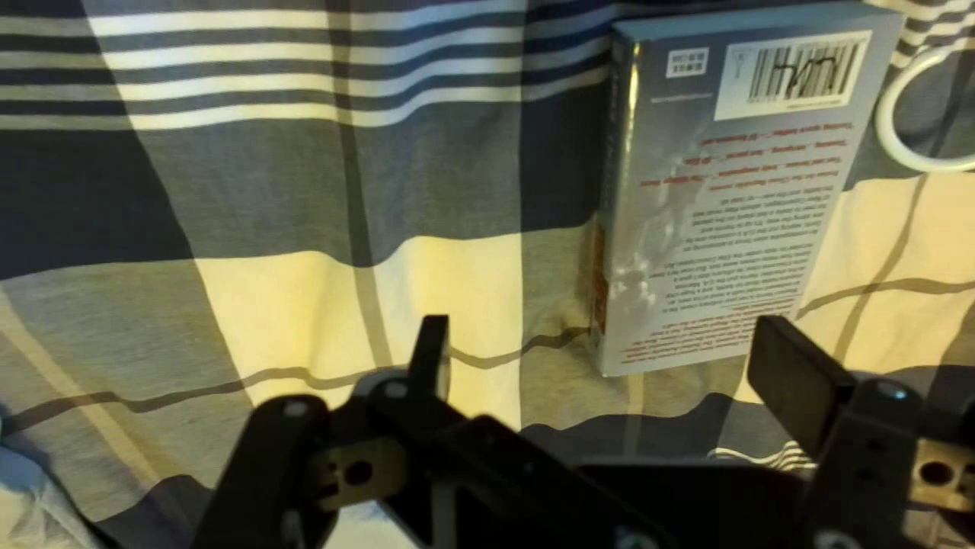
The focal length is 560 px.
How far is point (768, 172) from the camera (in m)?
0.239
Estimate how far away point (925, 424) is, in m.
0.109
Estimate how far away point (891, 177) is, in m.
0.287
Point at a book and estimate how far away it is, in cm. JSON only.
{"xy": [724, 206], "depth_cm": 24.6}
